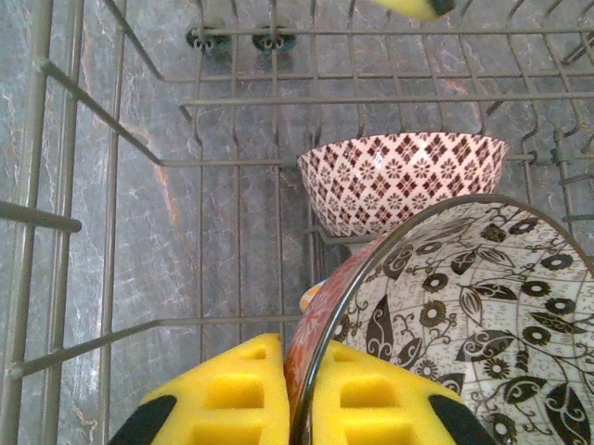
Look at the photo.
The 3D distance between the bowl near column 464, row 315 and point column 160, row 93 comes to 28 centimeters.
The 3D distance between point column 477, row 255 and point column 365, row 15 comes to 28 centimeters.
The 3D distance between point column 111, row 335 and point column 447, row 265 comes to 16 centimeters.
The 3D distance between point column 369, row 69 and point column 441, row 123 comes to 8 centimeters.
The bowl near column 464, row 315 is at a depth of 14 centimeters.
Point column 477, row 255 sits 12 centimeters from the camera.
Between point column 447, row 265 and point column 160, row 93, the more distant from the lens is point column 160, row 93.
